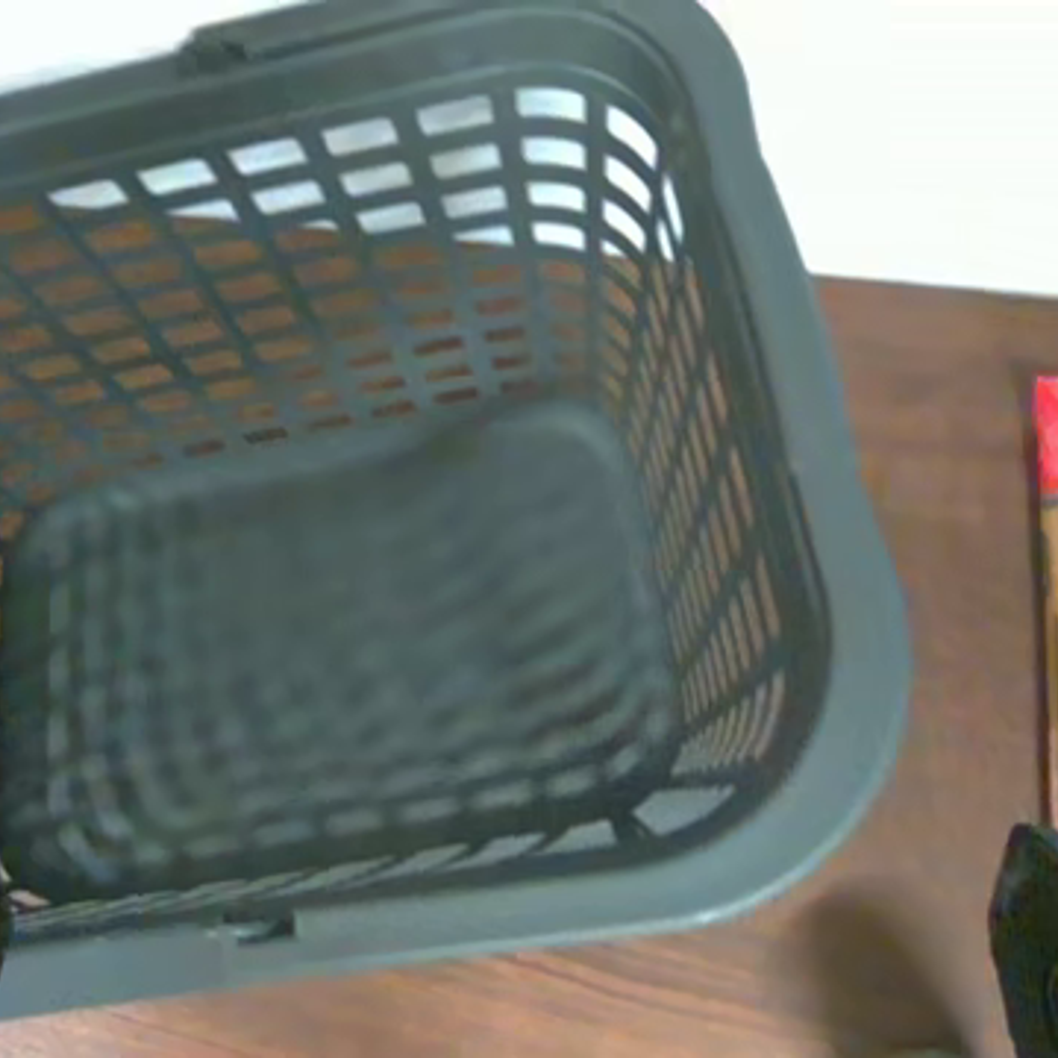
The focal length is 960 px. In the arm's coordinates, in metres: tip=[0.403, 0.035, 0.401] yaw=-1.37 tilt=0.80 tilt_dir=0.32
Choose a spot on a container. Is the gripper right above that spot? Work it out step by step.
Container: pixel (809, 589)
Spot straight below the gripper: (575, 886)
Error right in the image: about 0.059 m
Error up in the image: about 0.071 m
Image right, in the arm's axes = (cos(yaw), sin(yaw)) = (cos(-1.37), sin(-1.37)) = (0.199, -0.980)
Image up, in the arm's axes = (-sin(yaw), cos(yaw)) = (0.980, 0.199)
Move = error right * image right + error up * image up = 0.059 * (0.199, -0.980) + 0.071 * (0.980, 0.199) = (0.081, -0.044) m
New position = tip + move = (0.403, 0.035) + (0.081, -0.044) = (0.484, -0.009) m
Distance to move = sqrt(0.081^2 + (-0.044)^2) = 0.092 m
Lined up (within 0.02 m)? 0.092 >= 0.02, so no
